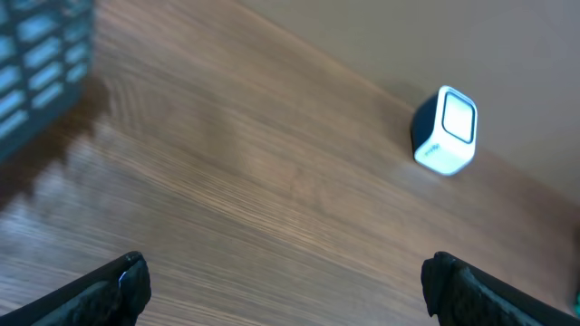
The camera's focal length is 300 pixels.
Input: Is the grey plastic basket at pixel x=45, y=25 less than 0.095 m from the gripper's fingertips?
Output: no
